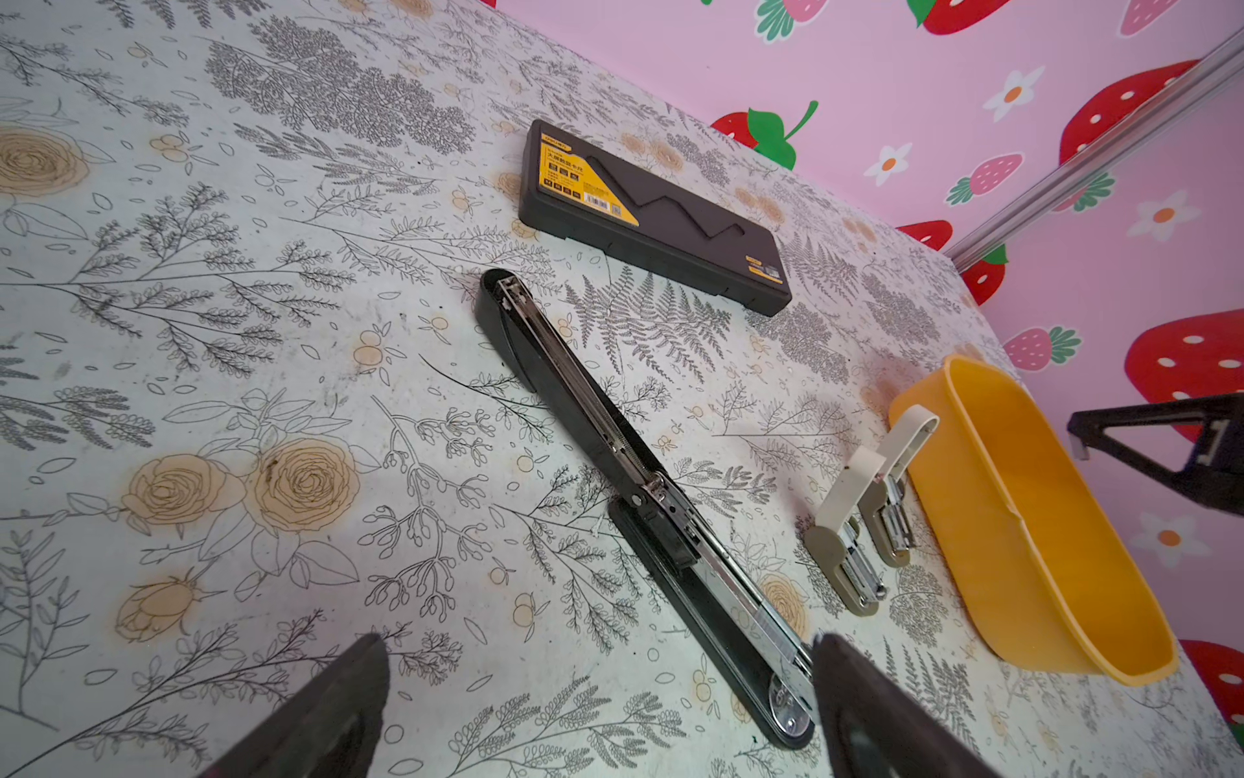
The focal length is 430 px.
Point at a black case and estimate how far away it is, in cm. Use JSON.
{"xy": [697, 244], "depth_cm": 36.0}
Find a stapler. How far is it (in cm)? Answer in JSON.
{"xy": [753, 646], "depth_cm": 22.1}
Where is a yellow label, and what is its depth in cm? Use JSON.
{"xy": [567, 176], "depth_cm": 32.0}
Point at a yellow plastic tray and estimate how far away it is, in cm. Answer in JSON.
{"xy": [1060, 603], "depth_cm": 29.1}
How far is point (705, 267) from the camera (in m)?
0.36
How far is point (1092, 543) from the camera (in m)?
0.40
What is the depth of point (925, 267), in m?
0.68
